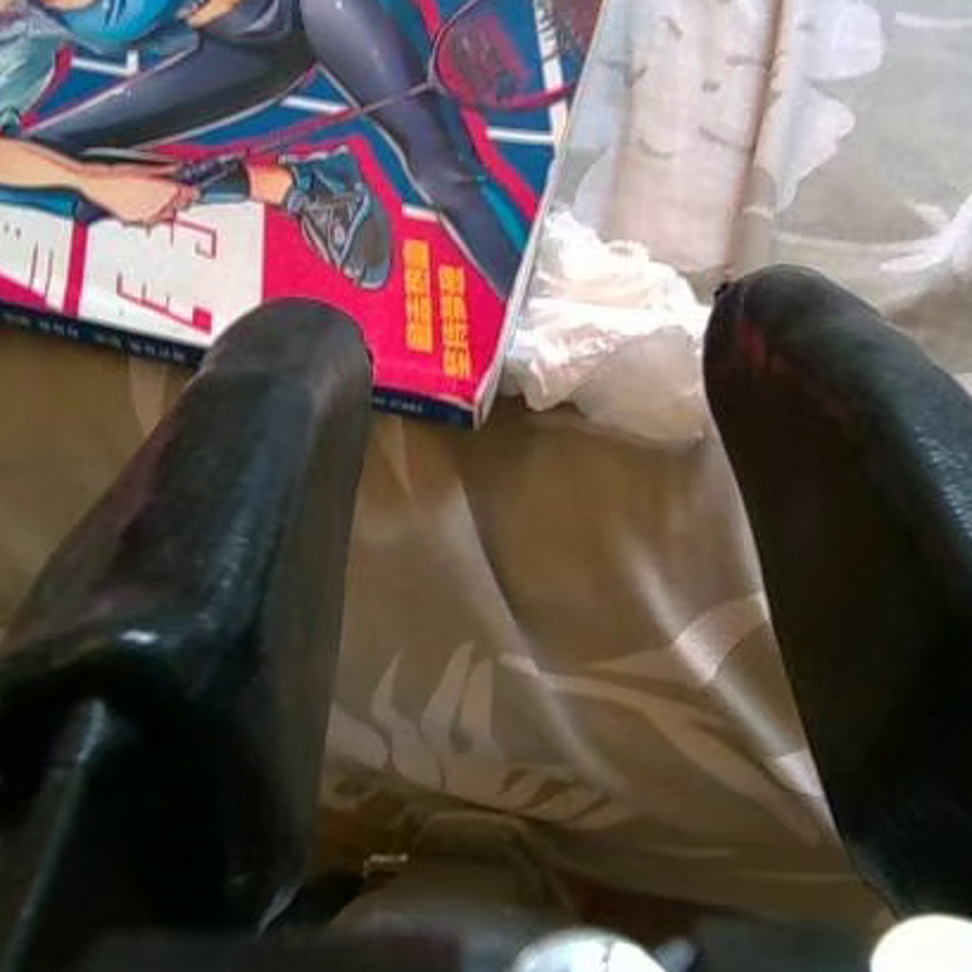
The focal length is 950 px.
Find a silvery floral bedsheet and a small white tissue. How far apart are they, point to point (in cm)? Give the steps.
Silvery floral bedsheet: pixel (966, 98), depth ≈ 24.9 cm
Small white tissue: pixel (611, 324), depth ≈ 21.3 cm
Offset in the image plane ≈ 11.6 cm
Depth offset = 24.9 - 21.3 = 3.6 cm
Straight-line distance = √(offset in the image plane² + depth offset²) = √(11.6² + 3.6²) = 12.1 cm
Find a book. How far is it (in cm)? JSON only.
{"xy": [93, 110], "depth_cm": 23.6}
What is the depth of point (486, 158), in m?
0.23
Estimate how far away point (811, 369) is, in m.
0.07
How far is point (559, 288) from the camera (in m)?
0.22
